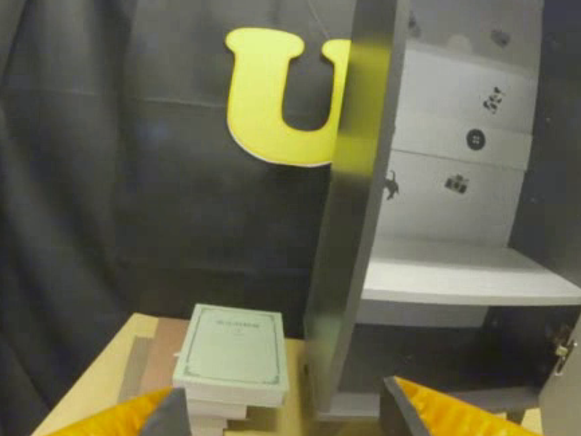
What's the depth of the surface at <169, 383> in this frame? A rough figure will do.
roughly 62 cm
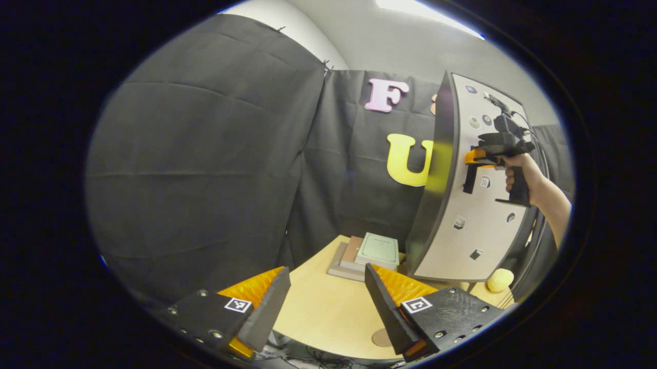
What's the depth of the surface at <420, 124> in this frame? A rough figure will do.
roughly 80 cm
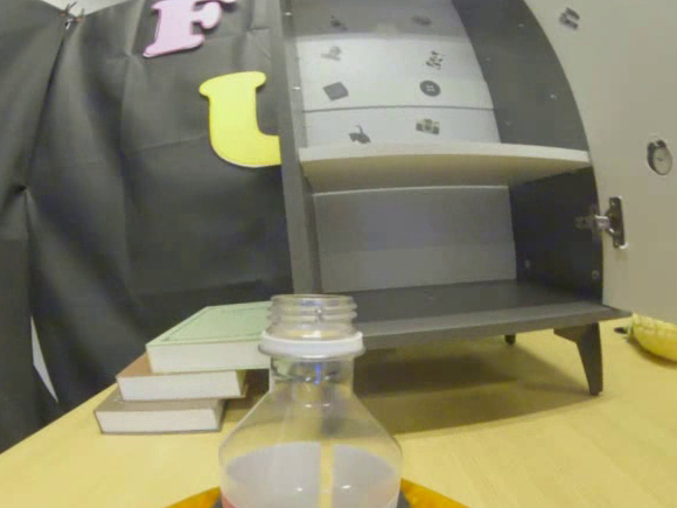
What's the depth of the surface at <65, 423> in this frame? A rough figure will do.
roughly 39 cm
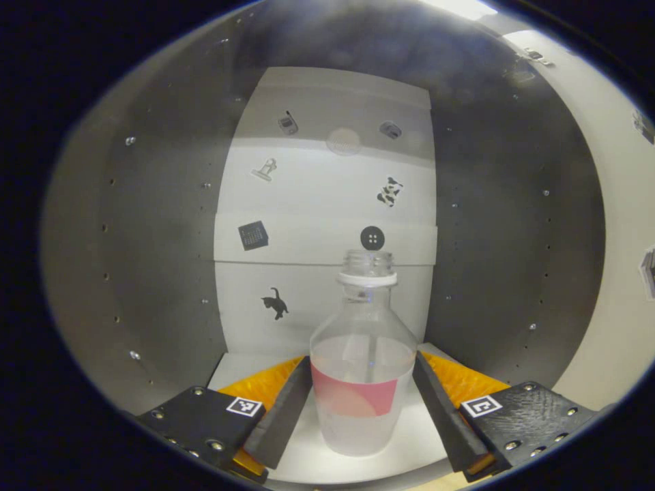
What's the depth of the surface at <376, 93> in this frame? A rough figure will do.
roughly 34 cm
